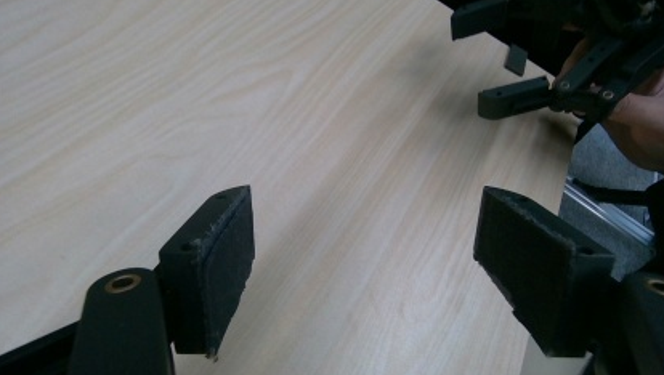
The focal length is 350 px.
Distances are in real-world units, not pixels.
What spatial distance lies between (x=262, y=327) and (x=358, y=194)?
10.1 centimetres

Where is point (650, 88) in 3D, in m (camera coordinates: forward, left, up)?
(0.241, -0.224, 0.069)

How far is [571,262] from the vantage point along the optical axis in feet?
0.217

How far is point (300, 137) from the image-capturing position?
0.243 meters

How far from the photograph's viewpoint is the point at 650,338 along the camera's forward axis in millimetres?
52

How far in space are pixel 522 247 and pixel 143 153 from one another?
0.670 ft

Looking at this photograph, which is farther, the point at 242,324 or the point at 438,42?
the point at 438,42

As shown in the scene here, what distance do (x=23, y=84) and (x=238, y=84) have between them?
0.409 ft

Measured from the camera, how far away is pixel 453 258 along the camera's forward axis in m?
0.227

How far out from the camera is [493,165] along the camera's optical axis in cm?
28.0

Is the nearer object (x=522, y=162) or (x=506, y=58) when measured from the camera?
(x=522, y=162)

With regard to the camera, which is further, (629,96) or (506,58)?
(506,58)

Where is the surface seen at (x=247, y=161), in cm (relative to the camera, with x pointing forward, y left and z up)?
(22.3, 5.4, 1.7)

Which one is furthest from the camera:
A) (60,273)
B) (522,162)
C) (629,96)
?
(522,162)

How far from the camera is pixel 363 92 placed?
0.281 metres

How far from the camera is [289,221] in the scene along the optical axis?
210mm

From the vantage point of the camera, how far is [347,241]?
0.214 meters

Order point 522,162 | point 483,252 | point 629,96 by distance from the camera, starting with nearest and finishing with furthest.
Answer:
point 483,252 → point 629,96 → point 522,162

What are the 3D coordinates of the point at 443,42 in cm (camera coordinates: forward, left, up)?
(34.3, -11.1, 14.4)

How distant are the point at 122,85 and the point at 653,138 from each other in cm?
37.6

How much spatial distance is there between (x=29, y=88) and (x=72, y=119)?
3.2 centimetres

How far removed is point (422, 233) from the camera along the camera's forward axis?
0.231 m

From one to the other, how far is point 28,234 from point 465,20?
1.008 ft
